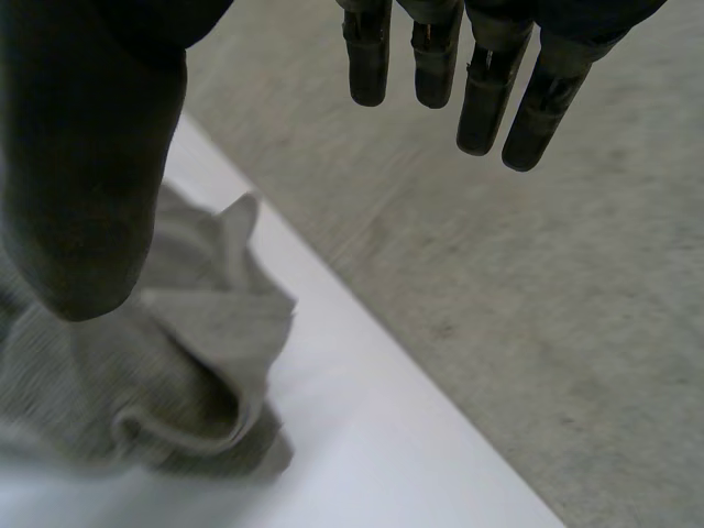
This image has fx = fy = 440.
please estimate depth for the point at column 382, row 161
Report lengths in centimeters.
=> 68.5 cm
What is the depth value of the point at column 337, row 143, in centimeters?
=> 71.5 cm
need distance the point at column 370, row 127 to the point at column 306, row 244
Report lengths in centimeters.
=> 22.2 cm
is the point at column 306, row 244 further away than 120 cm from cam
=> no
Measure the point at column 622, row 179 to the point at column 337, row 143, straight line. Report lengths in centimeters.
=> 41.4 cm
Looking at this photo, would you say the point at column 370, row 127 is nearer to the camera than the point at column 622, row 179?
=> no
